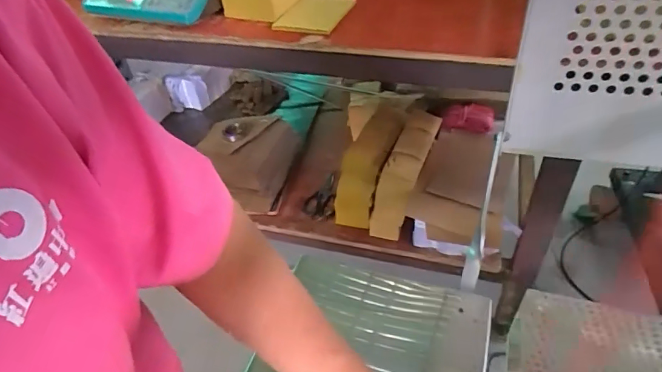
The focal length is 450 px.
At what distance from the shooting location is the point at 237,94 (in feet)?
5.165

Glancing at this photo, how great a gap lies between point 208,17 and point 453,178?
2.057 feet

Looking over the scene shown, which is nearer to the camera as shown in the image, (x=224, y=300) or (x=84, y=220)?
(x=84, y=220)

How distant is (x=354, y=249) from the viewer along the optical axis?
111.8 cm

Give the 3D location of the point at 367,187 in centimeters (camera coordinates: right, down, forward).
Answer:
(8.7, 0.4, 106.5)

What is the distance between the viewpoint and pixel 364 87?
136.8cm

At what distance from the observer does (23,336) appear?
0.188 metres

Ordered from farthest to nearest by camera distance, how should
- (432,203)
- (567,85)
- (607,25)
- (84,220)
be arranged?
(432,203), (567,85), (607,25), (84,220)

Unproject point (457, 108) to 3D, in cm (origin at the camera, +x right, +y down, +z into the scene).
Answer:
(33.0, -20.2, 117.2)

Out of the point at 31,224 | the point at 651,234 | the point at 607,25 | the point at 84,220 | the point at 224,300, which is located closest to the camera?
the point at 31,224

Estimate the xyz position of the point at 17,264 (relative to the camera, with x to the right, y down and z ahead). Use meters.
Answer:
(-0.130, 0.033, 0.186)

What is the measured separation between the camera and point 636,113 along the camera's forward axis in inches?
22.22

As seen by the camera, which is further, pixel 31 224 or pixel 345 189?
pixel 345 189

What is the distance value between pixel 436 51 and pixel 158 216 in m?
0.598

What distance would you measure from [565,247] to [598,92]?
1.167 meters

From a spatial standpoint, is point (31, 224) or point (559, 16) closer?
point (31, 224)

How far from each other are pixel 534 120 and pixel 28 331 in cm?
60.1

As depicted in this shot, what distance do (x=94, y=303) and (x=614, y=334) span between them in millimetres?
916

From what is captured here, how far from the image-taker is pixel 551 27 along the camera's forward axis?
0.533 metres

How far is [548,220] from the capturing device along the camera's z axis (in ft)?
3.097

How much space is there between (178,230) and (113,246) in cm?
5.6

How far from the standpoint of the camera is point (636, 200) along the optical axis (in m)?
1.441

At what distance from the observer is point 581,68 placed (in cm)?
55.3
